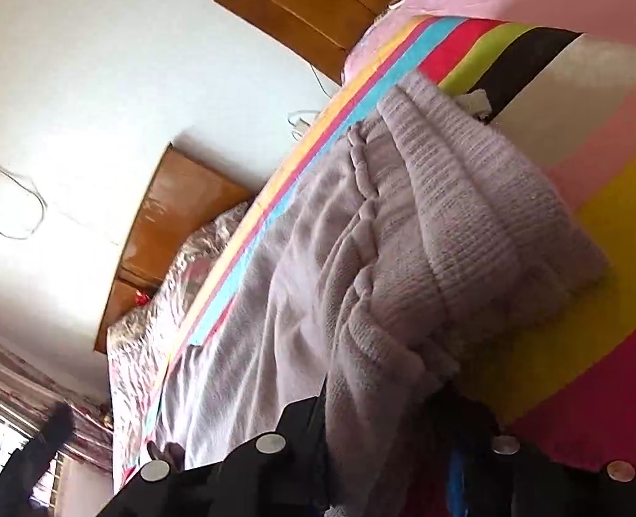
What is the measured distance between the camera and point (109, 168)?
5.371 feet

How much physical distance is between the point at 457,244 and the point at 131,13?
1.770 metres

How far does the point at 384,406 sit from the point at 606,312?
0.065 meters

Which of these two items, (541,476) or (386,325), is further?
(386,325)

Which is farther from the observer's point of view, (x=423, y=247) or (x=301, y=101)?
(x=301, y=101)

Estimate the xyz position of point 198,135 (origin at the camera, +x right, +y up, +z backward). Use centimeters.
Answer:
(-54.3, 53.9, -158.7)

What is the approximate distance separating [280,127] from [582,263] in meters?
1.621

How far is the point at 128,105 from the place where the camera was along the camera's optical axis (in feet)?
4.863

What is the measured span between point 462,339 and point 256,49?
5.194 ft

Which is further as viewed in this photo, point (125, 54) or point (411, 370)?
point (125, 54)

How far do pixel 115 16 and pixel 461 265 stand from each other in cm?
181.5

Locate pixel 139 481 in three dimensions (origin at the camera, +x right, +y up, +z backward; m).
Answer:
(-0.042, -0.048, -0.068)

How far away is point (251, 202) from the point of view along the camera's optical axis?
1681 mm

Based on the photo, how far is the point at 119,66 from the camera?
1.373 meters

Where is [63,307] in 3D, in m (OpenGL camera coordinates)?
(-1.681, -0.281, -2.088)

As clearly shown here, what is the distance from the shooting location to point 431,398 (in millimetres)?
97

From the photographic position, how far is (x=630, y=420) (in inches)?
2.43

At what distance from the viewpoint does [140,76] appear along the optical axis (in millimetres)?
1410

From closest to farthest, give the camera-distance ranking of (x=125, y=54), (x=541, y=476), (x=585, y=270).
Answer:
(x=541, y=476) → (x=585, y=270) → (x=125, y=54)

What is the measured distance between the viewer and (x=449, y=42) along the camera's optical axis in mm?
256

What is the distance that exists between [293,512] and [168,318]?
169.7 cm

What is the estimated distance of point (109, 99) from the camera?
145.0 centimetres

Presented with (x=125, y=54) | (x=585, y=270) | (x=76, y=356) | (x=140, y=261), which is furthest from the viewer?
(x=76, y=356)
